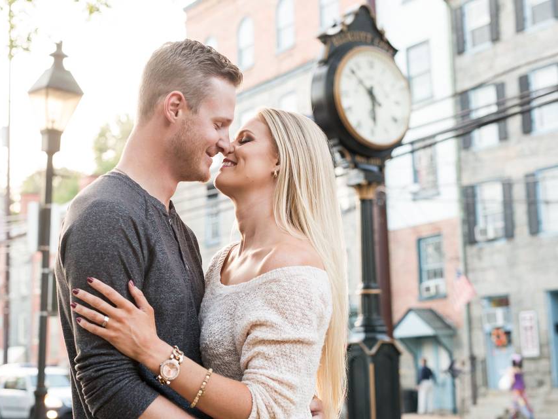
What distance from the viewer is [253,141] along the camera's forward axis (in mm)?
3349

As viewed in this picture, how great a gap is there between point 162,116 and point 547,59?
23.5 m

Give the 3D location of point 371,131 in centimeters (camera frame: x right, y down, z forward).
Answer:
(93, -78, 852)

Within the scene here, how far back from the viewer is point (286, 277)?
2.89m

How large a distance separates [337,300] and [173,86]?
976 mm

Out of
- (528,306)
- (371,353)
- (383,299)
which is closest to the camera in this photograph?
(371,353)

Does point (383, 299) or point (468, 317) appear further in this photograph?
point (468, 317)

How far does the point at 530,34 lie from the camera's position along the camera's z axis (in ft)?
83.4

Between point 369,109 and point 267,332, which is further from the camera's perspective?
point 369,109

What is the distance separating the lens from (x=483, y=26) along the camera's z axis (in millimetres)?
26916

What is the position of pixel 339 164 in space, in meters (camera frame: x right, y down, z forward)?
(0.65, -0.48, 8.96)

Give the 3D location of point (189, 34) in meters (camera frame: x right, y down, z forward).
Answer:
(-4.13, -8.07, 38.91)

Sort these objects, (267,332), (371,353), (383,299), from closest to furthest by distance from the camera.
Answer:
(267,332) < (371,353) < (383,299)

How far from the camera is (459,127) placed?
1165 cm

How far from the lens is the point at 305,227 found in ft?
10.4

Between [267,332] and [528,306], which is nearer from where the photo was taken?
[267,332]

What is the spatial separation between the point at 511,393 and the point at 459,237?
5189 mm

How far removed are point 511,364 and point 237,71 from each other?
73.5ft

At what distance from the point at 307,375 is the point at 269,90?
31262 mm

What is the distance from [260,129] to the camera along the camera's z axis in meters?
3.38

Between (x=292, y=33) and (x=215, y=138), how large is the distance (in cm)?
3023

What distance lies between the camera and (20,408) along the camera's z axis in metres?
20.4

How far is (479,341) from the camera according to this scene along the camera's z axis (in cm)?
2583
